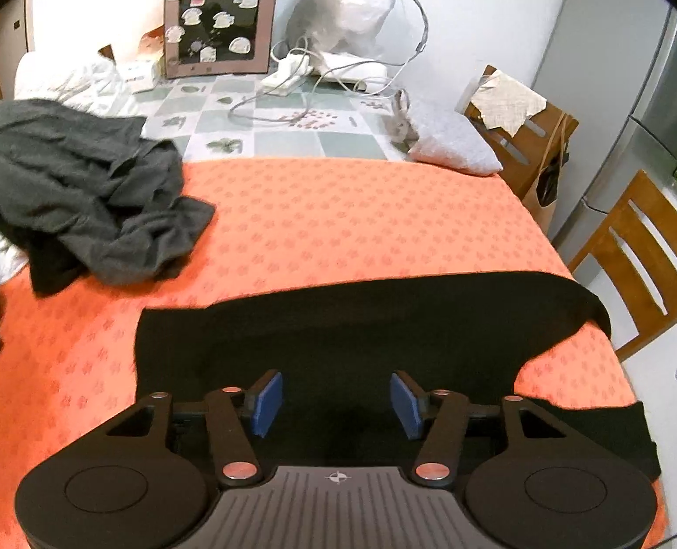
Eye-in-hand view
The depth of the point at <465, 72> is 1008mm.
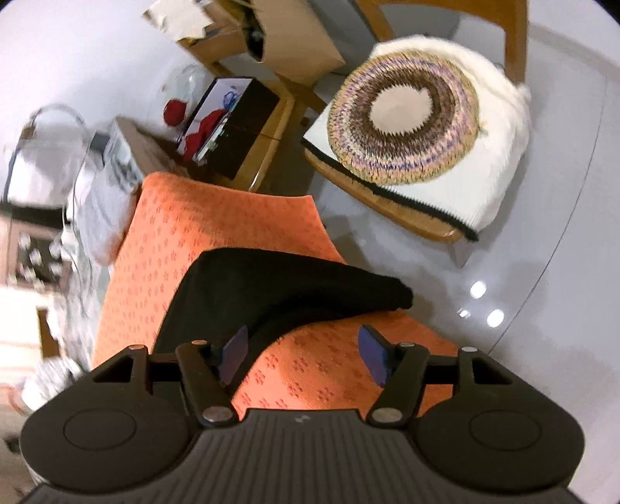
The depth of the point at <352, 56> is 920mm.
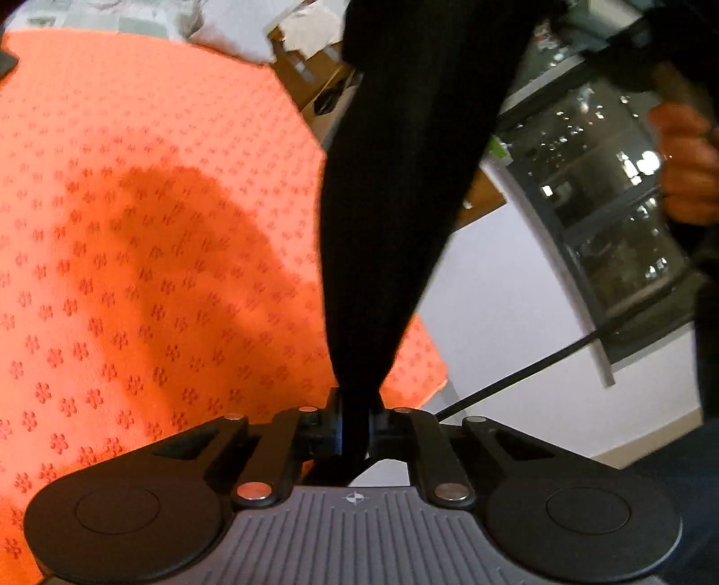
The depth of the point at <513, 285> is 1492mm.
